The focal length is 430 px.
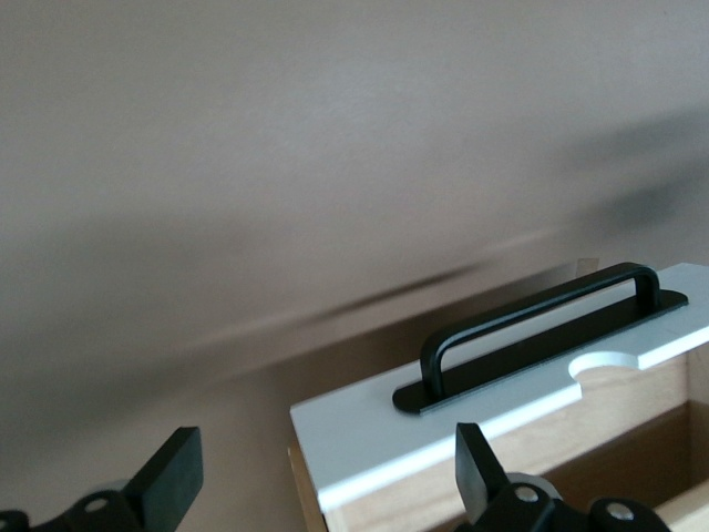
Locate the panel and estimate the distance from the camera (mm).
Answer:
[443, 427], 225 mm

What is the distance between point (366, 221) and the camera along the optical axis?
1.203ft

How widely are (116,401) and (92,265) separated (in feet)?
0.363

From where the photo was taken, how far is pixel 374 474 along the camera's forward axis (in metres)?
0.207

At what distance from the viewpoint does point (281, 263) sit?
1.154ft

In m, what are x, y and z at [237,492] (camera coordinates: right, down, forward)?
(-0.109, 0.201, 0.387)

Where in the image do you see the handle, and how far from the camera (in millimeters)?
(543, 327), 280 millimeters

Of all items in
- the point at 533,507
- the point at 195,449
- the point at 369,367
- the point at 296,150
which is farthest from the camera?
the point at 369,367

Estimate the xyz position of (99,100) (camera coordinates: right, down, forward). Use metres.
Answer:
(-0.175, -0.115, 0.287)

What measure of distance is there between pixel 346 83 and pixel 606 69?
0.263 metres

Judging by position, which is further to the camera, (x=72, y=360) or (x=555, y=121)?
(x=555, y=121)

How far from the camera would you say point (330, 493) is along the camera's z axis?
20.1 centimetres

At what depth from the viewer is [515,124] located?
0.392m

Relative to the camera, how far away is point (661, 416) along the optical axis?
0.356 meters

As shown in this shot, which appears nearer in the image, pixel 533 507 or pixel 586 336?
pixel 533 507

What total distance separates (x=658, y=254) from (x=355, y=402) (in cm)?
42.8

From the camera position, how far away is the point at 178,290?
331 millimetres

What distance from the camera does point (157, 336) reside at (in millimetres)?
333

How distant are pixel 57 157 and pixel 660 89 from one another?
54.5 cm
